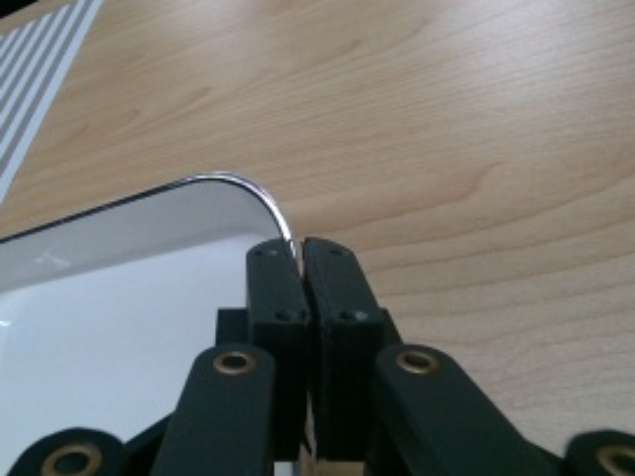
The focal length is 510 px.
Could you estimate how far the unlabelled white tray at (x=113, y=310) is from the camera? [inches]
7.7 inches.
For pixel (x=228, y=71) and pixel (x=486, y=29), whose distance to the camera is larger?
Pixel (x=228, y=71).
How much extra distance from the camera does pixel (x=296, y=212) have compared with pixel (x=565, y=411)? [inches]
2.8 inches.
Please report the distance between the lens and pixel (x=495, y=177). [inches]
7.2 inches.
